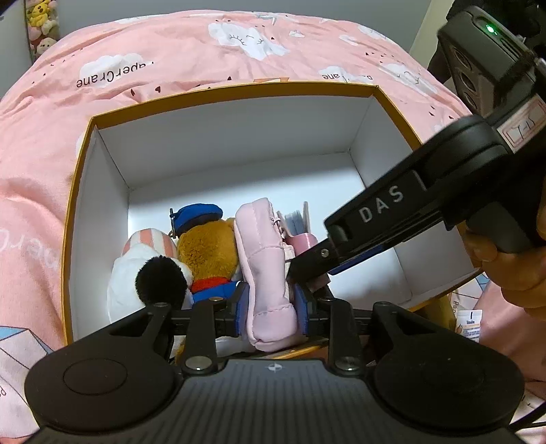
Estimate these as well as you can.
The depth of the spot at pixel (139, 46) exceeds that of the spot at pixel (86, 250) by 23.7 cm.
The camera sees the spot at pixel (325, 209) at a depth of 26.6 cm.
From where the picture was taken, the spot at pixel (224, 110) is about 20.9 cm away.
Between the spot at pixel (86, 250) and the spot at pixel (325, 209), the distance is 22.6 cm.
The spot at pixel (214, 13) lies at roughly 58.5 cm from the camera.
